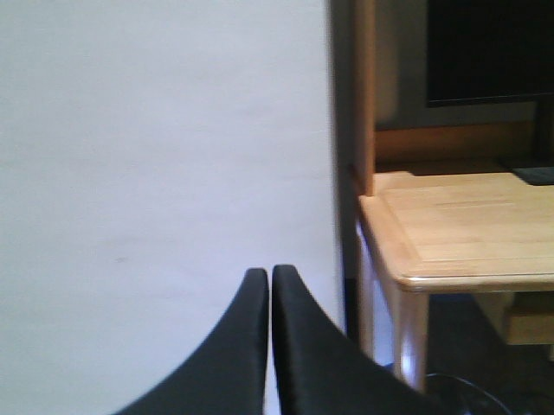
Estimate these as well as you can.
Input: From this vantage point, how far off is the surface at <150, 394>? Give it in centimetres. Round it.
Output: 6 centimetres
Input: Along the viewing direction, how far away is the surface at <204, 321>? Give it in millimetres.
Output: 958 millimetres
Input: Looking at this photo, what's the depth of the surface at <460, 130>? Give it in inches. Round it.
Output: 39 inches
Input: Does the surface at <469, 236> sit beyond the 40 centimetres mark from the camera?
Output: yep
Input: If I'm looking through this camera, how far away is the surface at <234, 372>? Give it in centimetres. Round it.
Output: 7 centimetres
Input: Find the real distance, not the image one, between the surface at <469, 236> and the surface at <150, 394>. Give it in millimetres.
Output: 664 millimetres
